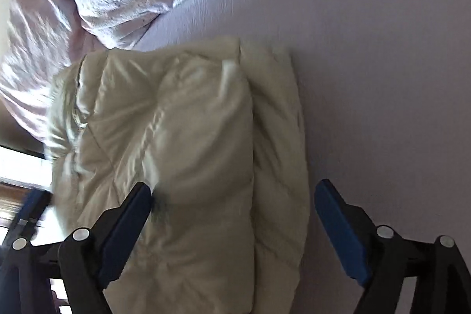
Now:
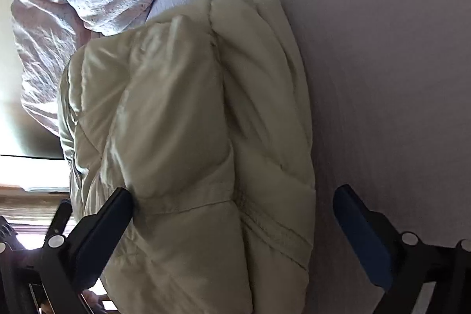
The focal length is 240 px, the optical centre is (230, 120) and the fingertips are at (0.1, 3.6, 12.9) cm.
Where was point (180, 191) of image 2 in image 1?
[210, 204]
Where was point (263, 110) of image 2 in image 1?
[279, 148]
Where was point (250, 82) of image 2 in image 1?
[271, 124]
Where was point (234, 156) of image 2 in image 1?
[254, 182]
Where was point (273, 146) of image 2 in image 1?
[283, 177]
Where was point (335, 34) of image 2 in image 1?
[332, 91]
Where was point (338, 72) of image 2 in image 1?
[331, 123]
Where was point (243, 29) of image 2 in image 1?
[269, 79]
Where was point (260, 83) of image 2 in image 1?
[278, 127]
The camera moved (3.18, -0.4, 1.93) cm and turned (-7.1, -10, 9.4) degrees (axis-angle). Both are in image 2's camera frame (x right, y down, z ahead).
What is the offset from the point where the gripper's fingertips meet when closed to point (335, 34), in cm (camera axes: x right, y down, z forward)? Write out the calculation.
In image 1: (332, 91)
Lens distortion: too large to triangulate
Depth by eye ≈ 12.3 cm
Right of the camera ≈ 6.0 cm
Down from the camera ≈ -5.0 cm
Offset = (right, down, depth) - fingertips = (6.0, -5.0, 12.3) - (0.1, 3.6, 12.9) = (5.9, -8.6, -0.6) cm
Between the fingers? no
